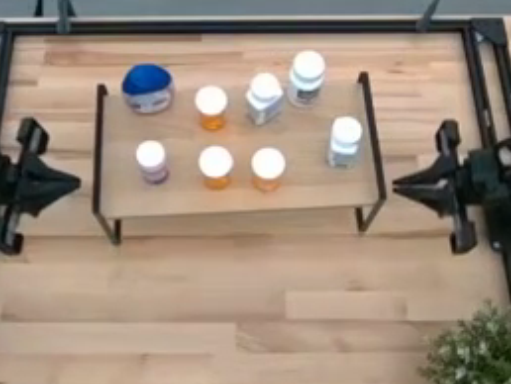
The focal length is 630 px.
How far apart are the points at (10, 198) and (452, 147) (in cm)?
60.2
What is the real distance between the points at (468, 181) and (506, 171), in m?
0.05
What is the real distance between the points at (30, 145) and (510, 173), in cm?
65.2
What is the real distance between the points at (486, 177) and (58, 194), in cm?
54.8
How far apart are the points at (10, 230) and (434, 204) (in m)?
0.57
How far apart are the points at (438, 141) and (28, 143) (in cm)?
58.6
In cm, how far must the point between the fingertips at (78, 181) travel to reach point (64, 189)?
2.0
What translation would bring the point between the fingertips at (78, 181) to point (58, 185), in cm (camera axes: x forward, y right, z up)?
-0.7, -2.4, -0.4
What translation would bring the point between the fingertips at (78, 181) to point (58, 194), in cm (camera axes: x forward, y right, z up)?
0.3, -2.7, -1.8
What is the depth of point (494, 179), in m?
0.79
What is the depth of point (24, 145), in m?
0.85
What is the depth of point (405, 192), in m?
0.86
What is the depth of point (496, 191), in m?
0.79
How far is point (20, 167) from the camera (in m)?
0.84
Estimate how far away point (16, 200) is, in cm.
79.5
